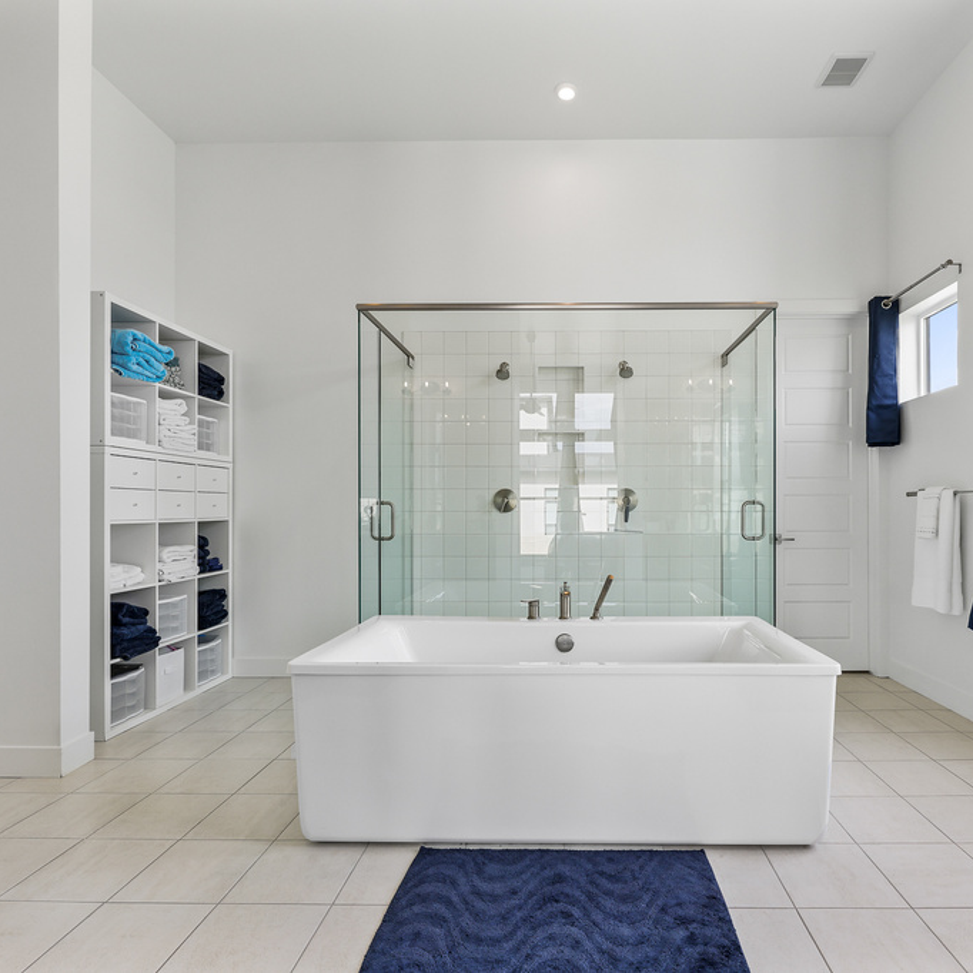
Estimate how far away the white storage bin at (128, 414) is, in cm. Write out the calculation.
Endpoints: (129, 395), (129, 440)
Real size ≈ 19.1 cm
Apparent size = 440 - 395 = 45 px
Focal length ≈ 810 px
Distance from the camera = focal length × real size / apparent size = 810 × 19.1 / 45 = 343.8 cm
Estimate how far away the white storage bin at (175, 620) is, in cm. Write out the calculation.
Endpoints: (172, 596), (172, 638)
Real size ≈ 19.8 cm
Apparent size = 638 - 596 = 42 px
Distance from the camera = focal length × real size / apparent size = 810 × 19.8 / 42 = 381.9 cm
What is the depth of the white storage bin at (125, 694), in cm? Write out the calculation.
Endpoints: (124, 663), (124, 720)
Real size ≈ 24.5 cm
Apparent size = 720 - 663 = 57 px
Distance from the camera = focal length × real size / apparent size = 810 × 24.5 / 57 = 348.2 cm
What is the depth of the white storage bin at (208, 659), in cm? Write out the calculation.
Endpoints: (210, 636), (210, 681)
Real size ≈ 23.4 cm
Apparent size = 681 - 636 = 45 px
Distance from the camera = focal length × real size / apparent size = 810 × 23.4 / 45 = 421.2 cm
